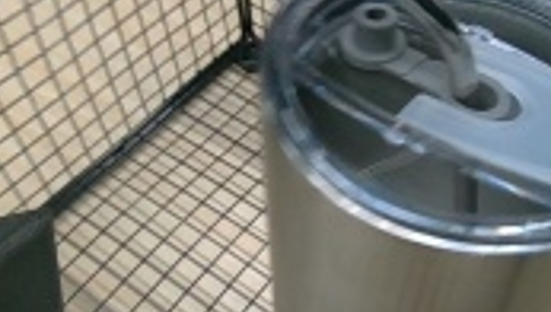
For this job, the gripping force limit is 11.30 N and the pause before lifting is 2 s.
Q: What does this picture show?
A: A steel tumbler with a clear lid stands in a black wire mesh basket, seen up close.
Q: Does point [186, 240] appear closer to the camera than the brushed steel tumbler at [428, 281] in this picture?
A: No
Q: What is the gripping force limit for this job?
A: The gripping force limit is 11.30 N.
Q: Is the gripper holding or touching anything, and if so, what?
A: Nothing that can be clearly seen
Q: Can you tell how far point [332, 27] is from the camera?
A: 15.9 cm
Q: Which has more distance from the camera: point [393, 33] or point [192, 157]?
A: Point [192, 157]
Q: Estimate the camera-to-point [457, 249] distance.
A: 11.6 cm
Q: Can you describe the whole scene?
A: A metal tumbler with a clear and grey lid fills the right side of the view. Around it is a black wire grid, with a pale, wood-coloured surface showing through the gaps. A dark object pokes in at the lower left corner, and the picture is a little blurry.
